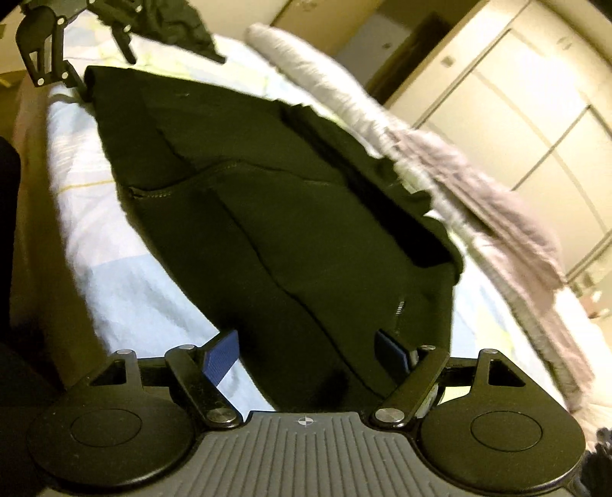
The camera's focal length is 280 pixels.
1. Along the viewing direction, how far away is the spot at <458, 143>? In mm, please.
1517 mm.
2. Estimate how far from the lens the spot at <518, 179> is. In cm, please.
134.2 cm.
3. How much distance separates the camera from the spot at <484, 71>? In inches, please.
50.2 in.
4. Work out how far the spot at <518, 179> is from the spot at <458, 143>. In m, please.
0.460 m.
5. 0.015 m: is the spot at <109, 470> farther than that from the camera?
Yes.
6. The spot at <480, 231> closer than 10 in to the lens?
No.
